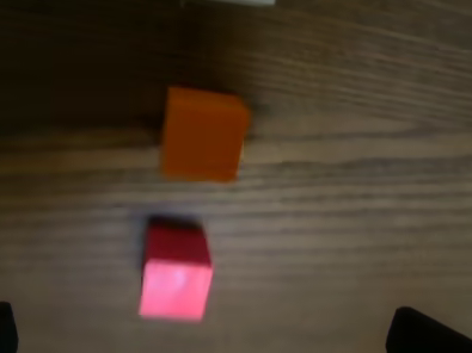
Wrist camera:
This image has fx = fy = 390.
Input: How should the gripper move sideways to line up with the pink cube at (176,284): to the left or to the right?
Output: left
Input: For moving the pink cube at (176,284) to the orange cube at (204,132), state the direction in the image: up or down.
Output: up
